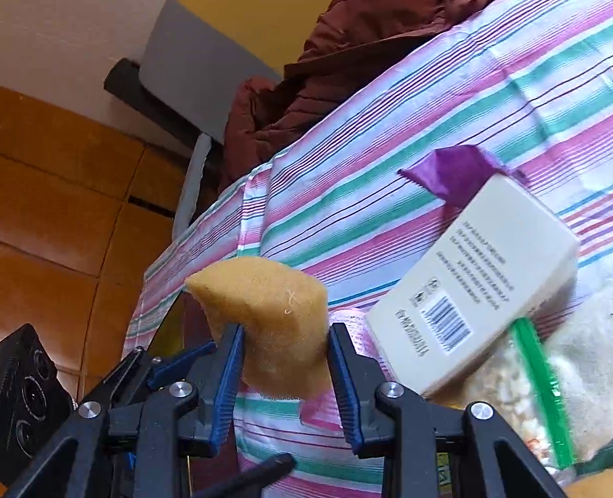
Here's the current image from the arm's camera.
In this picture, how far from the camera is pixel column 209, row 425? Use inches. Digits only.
2.5

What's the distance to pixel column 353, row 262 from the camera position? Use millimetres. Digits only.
235

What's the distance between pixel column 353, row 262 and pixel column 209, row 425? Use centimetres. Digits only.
18.4

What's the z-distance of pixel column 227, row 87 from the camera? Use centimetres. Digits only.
83.9

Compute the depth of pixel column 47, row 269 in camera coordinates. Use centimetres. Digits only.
88.4

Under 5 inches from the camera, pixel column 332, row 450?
No.

